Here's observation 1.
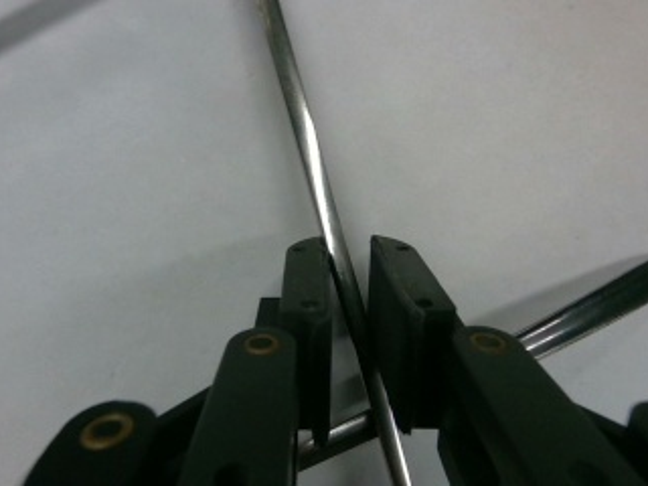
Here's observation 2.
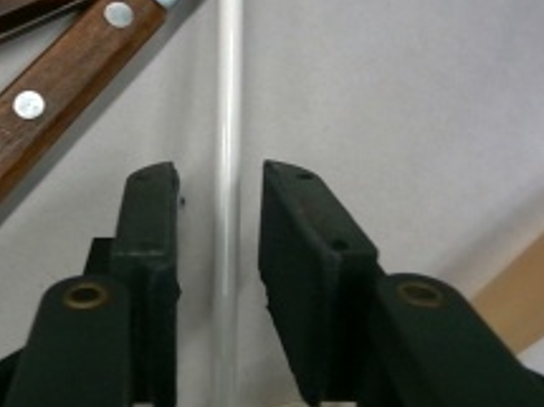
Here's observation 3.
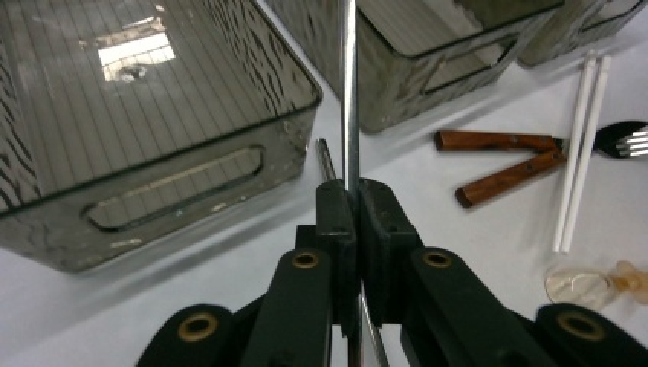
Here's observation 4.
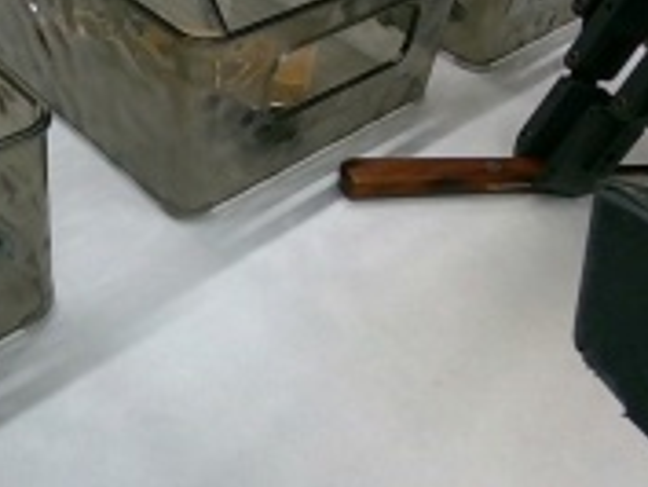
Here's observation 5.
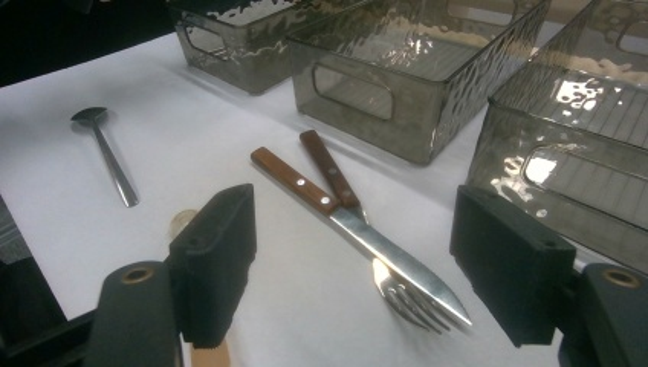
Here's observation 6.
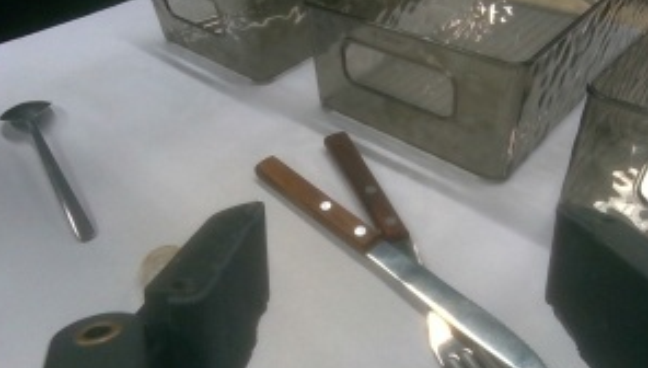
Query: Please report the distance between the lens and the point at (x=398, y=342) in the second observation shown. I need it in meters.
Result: Depth: 0.067 metres.
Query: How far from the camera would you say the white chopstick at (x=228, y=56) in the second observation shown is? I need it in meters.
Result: The depth is 0.123 metres.
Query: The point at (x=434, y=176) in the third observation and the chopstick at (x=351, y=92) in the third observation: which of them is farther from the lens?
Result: The point at (x=434, y=176) in the third observation, I'd say.
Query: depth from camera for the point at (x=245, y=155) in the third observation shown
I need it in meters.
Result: Estimated at 0.169 metres.
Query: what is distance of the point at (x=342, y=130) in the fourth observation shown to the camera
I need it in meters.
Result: Depth: 0.330 metres.
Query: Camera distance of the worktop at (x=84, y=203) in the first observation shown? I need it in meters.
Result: The depth is 0.108 metres.
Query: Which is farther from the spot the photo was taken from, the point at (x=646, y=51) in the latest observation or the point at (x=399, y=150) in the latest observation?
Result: The more distant is the point at (x=399, y=150) in the latest observation.
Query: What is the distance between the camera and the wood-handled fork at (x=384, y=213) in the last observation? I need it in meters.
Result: The wood-handled fork at (x=384, y=213) in the last observation sits about 0.249 metres away.
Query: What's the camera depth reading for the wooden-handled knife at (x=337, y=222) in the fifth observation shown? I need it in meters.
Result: I'd say 0.229 metres.
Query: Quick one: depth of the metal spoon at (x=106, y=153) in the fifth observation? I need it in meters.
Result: Depth: 0.307 metres.
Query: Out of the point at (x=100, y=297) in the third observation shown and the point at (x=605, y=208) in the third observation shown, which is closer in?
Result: That's the point at (x=100, y=297) in the third observation shown.
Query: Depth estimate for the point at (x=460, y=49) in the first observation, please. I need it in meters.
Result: The point at (x=460, y=49) in the first observation sits about 0.123 metres away.
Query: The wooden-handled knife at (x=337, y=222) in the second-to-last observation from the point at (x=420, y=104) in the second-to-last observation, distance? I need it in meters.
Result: About 0.103 metres apart.
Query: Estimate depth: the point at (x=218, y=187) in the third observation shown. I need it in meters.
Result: 0.178 metres, roughly.
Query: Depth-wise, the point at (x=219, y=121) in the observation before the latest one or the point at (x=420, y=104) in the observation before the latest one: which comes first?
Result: The point at (x=420, y=104) in the observation before the latest one.
